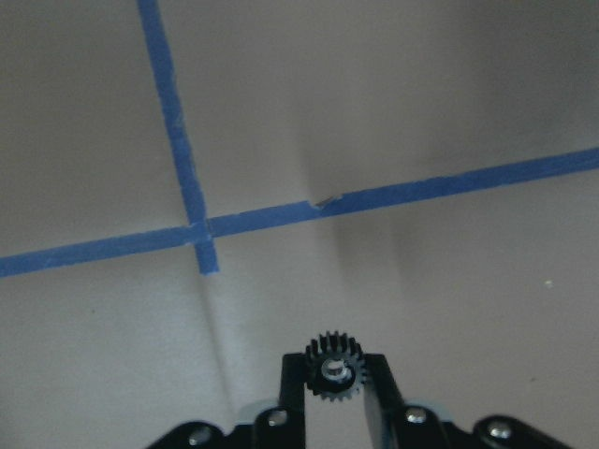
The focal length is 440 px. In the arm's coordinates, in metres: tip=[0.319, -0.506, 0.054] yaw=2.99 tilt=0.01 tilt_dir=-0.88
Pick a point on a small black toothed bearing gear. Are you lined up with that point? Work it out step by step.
Small black toothed bearing gear: at (334, 368)
Going straight down, the gripper lands at: (333, 381)
Gap right in the image ≈ 0.000 m
Gap up in the image ≈ 0.010 m
Image right, in the arm's axes = (cos(yaw), sin(yaw)) = (cos(2.99), sin(2.99)) = (-0.989, 0.151)
Image up, in the arm's axes = (-sin(yaw), cos(yaw)) = (-0.151, -0.989)
Move = gap right × image right + gap up × image up = 0.000 × (-0.989, 0.151) + 0.010 × (-0.151, -0.989) = (-0.002, -0.010) m
New position = tip + move = (0.319, -0.506) + (-0.002, -0.010) = (0.317, -0.516) m
Distance to move = √((-0.002)² + (-0.010)²) = 0.010 m
Lined up (within 0.02 m)? 0.010 < 0.02, so yes
